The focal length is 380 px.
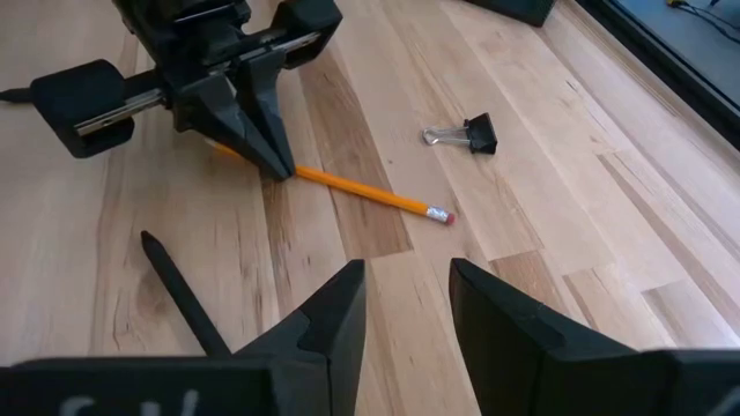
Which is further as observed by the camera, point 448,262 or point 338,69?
point 338,69

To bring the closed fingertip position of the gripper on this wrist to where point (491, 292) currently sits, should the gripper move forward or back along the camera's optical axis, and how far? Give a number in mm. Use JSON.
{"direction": "back", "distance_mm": 29}

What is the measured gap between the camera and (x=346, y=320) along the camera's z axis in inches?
2.75

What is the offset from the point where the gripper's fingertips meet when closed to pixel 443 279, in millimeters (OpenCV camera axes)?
(30, 24, 117)

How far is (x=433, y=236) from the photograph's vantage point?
0.799 feet

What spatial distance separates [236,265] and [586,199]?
24.7 cm

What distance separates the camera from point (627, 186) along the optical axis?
288mm

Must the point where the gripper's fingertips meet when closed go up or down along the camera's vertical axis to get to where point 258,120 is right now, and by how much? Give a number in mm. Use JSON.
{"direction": "up", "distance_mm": 76}

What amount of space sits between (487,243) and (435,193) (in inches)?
1.95

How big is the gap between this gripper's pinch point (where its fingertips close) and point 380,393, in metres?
0.11

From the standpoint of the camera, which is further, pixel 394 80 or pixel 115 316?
pixel 394 80

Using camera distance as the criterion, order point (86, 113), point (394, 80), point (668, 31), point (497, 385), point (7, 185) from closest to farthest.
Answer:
1. point (497, 385)
2. point (86, 113)
3. point (7, 185)
4. point (394, 80)
5. point (668, 31)

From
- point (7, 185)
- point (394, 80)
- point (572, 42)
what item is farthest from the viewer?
point (572, 42)

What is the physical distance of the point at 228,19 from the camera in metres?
0.23

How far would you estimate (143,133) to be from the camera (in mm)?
270

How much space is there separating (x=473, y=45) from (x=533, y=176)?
0.566 feet

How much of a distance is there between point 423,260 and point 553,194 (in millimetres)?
118

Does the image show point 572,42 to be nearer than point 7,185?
No

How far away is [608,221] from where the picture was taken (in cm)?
26.6

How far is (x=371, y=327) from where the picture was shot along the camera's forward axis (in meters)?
0.20

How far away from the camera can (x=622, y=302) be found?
0.753ft

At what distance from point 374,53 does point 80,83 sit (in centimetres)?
23.8

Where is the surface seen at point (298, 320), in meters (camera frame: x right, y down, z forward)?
(-0.014, 0.021, 0.068)

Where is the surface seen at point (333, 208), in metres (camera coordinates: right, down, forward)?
(-0.028, 0.000, 0.249)

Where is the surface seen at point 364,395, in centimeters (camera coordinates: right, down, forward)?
(-0.6, 9.3, 18.5)

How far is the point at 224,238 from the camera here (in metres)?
0.23

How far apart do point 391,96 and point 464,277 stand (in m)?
0.26
